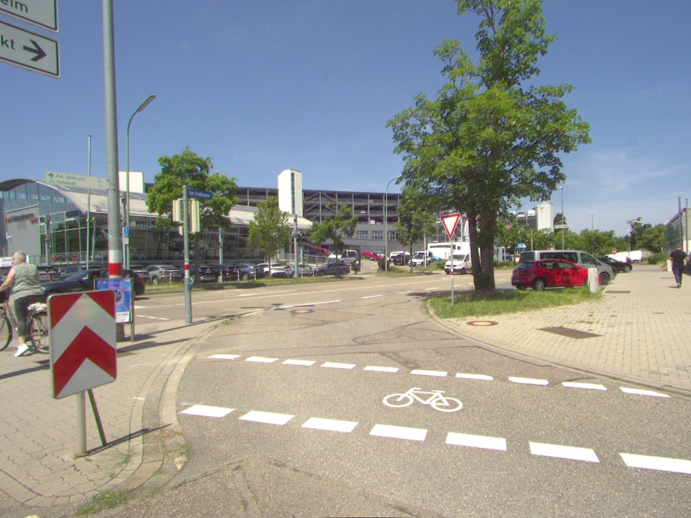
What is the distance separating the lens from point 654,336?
7.97 m

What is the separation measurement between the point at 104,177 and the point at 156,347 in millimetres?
3523

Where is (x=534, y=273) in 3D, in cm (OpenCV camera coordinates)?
(855, 62, 1886)

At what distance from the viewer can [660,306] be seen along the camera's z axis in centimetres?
1198

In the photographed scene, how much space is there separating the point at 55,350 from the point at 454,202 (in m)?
12.8

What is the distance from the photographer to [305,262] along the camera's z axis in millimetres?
53638

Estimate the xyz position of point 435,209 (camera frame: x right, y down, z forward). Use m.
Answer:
(3.43, -1.81, 16.07)

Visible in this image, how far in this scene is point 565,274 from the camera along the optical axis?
18941mm

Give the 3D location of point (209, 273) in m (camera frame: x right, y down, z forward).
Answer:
(-10.72, 1.14, 34.09)

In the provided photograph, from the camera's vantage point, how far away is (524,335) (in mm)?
8806

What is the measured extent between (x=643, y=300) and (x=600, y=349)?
8.63m

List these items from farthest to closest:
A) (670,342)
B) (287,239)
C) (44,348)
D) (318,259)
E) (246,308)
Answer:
(318,259), (287,239), (246,308), (44,348), (670,342)

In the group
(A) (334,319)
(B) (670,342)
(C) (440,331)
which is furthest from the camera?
(A) (334,319)

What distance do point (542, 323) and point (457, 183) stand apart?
7523 mm

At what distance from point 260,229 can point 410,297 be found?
19412 mm

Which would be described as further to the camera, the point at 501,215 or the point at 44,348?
the point at 501,215

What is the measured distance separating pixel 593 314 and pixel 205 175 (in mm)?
22338

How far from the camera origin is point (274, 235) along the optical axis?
3596 centimetres

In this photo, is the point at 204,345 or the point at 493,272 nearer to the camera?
the point at 204,345

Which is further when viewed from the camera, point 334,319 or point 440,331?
point 334,319

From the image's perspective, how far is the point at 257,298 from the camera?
19.1 metres

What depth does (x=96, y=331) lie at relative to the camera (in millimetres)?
3500

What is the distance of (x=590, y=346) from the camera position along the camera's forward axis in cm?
754
